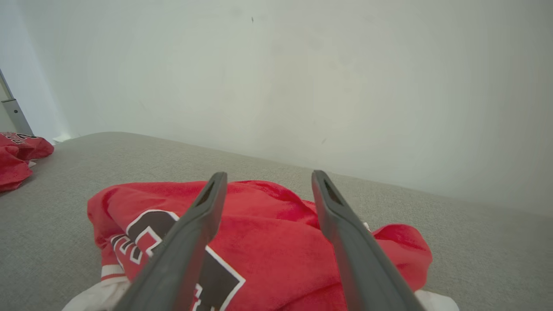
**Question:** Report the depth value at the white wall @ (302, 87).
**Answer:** 460 millimeters

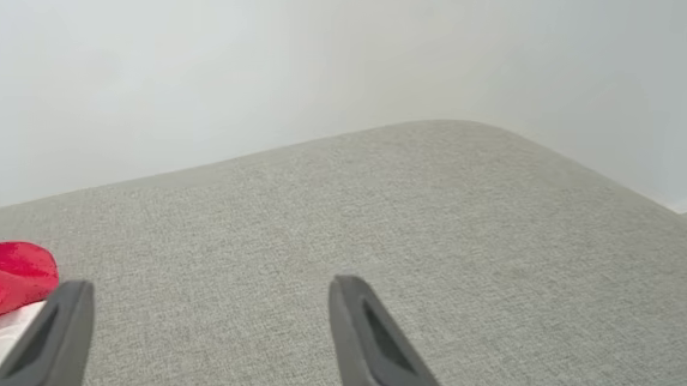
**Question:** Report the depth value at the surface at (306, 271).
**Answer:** 298 millimeters

